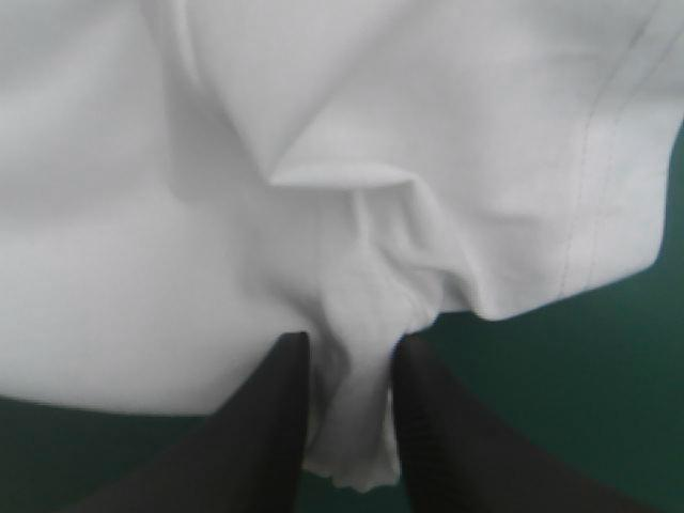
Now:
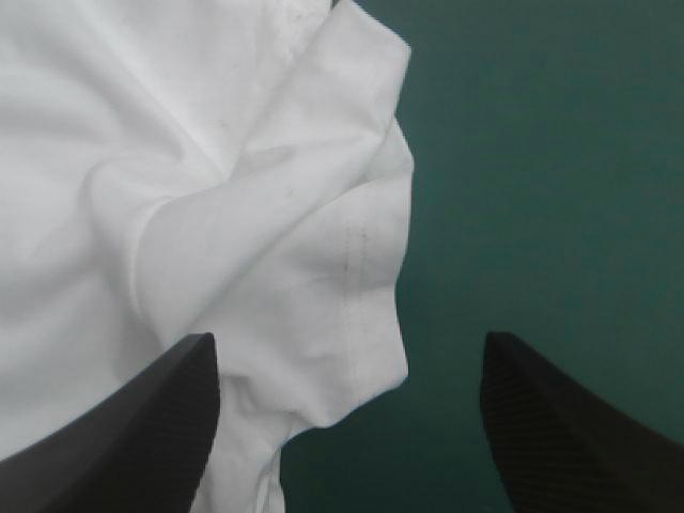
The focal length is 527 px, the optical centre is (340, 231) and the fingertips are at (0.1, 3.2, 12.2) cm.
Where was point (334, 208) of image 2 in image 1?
out of view
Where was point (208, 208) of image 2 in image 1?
out of view
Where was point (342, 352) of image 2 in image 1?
[555, 214]
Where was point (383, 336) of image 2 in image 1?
[633, 195]
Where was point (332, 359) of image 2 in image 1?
[535, 225]
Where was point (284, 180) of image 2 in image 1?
out of view
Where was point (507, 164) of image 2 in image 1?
out of view
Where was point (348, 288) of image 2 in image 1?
[611, 88]
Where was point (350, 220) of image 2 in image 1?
out of view
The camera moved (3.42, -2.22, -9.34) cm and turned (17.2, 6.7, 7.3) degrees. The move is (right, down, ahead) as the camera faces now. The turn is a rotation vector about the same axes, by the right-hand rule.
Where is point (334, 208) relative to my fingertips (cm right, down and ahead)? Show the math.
Match in image 1: out of view, so can't triangulate
Depth ≈ 19.1 cm
Right of the camera = (x − centre x) × depth ÷ focal length = (334 − 340) × 19.1 ÷ 527 = -0.2 cm
Down from the camera = (y − centre y) × depth ÷ focal length = (208 − 231) × 19.1 ÷ 527 = -0.8 cm
Offset = (right, down, depth) − fingertips = (-0.2, -0.8, 19.1) − (0.1, 3.2, 12.2) = (-0.3, -4.0, 6.9) cm
Is that point where the fingertips would close? no
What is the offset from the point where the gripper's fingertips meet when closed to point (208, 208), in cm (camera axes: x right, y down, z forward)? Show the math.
Match in image 1: out of view, so can't triangulate
Depth ≈ 18.4 cm
Right of the camera = (x − centre x) × depth ÷ focal length = (208 − 340) × 18.4 ÷ 527 = -4.6 cm
Down from the camera = (y − centre y) × depth ÷ focal length = (208 − 231) × 18.4 ÷ 527 = -0.8 cm
Offset = (right, down, depth) − fingertips = (-4.6, -0.8, 18.4) − (0.1, 3.2, 12.2) = (-4.7, -4.0, 6.2) cm
Is that point where the fingertips would close? no
